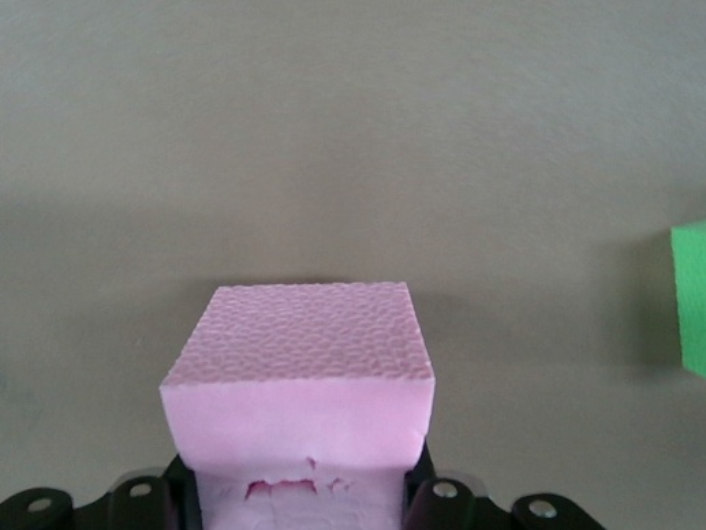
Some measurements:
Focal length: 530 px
Is it the surface at <328, 488> or the surface at <340, 108> that's farther from the camera?
Farther: the surface at <340, 108>
